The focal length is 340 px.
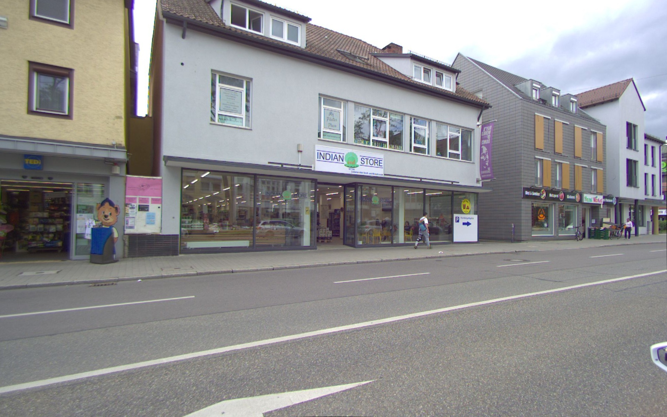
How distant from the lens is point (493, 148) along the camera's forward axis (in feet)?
78.2

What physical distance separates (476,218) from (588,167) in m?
11.1

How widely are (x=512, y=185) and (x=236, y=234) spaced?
1815 cm

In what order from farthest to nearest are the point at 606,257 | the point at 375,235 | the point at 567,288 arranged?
1. the point at 375,235
2. the point at 606,257
3. the point at 567,288

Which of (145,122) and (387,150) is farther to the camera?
(145,122)

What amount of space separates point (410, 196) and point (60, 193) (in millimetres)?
18602

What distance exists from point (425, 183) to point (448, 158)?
8.75 ft

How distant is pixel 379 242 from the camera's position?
54.9 ft

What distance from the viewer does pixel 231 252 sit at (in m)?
12.6

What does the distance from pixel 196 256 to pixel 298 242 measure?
512 cm

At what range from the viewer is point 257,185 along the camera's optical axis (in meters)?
16.2

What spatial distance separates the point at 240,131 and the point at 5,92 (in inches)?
263

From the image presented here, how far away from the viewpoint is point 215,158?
12.7 metres

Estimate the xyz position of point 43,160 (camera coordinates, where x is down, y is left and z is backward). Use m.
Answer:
(-1.43, 8.64, -10.11)

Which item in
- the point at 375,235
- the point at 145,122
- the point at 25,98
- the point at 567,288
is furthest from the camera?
the point at 145,122

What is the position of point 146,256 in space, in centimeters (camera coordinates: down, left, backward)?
(142, 611, -1101)

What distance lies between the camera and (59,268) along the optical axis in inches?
353

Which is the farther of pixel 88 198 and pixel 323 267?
pixel 88 198

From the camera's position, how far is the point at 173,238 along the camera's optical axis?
39.1 feet

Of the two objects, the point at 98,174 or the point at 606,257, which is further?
the point at 606,257

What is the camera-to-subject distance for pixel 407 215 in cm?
2300

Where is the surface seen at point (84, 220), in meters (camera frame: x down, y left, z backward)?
(0.28, 7.89, -10.72)

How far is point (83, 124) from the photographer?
10.7m
